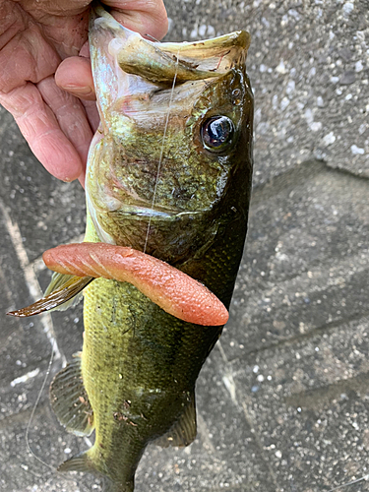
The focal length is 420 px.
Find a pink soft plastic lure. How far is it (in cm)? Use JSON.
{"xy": [143, 277], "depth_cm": 17.8}
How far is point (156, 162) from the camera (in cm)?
19.3
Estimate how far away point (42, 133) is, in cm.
24.7
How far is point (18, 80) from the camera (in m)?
0.240
